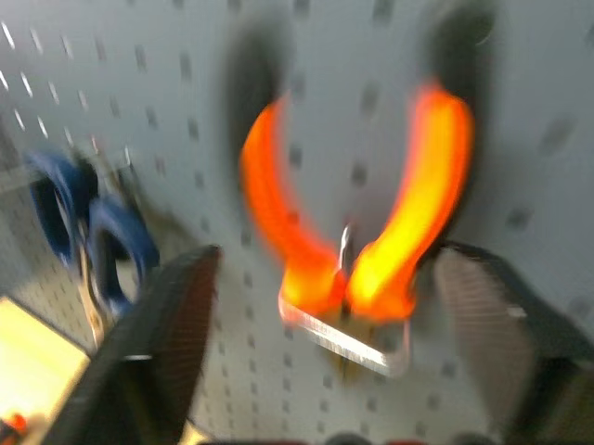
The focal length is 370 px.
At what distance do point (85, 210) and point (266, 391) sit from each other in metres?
0.149

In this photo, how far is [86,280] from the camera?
0.664 ft

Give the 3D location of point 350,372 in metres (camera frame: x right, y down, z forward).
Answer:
(0.027, 0.072, 0.176)

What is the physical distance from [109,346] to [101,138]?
15.1 cm

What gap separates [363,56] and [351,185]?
4.2 centimetres

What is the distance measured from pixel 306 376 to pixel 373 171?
127 millimetres

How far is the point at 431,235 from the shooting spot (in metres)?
0.102

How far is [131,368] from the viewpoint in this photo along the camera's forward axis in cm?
6.2

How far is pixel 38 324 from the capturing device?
0.397 metres

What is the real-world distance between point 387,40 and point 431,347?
0.368ft

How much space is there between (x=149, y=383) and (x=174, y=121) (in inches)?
4.56

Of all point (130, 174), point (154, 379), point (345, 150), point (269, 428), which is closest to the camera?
point (154, 379)

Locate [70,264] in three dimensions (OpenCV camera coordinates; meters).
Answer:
(-0.132, 0.025, 0.214)

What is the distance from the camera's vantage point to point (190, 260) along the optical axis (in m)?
0.088

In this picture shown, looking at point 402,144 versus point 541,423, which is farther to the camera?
point 402,144

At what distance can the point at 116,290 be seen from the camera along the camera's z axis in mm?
196

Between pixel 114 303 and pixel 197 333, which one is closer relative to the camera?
pixel 197 333

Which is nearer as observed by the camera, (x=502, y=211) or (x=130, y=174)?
(x=502, y=211)

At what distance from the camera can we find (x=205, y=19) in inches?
4.87

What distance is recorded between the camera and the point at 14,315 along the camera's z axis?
1.337 ft

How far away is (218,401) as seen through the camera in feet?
0.895

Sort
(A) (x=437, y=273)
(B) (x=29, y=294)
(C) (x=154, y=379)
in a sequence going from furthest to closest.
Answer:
(B) (x=29, y=294)
(A) (x=437, y=273)
(C) (x=154, y=379)

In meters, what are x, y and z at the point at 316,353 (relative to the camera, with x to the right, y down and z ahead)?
(0.012, 0.065, 0.181)
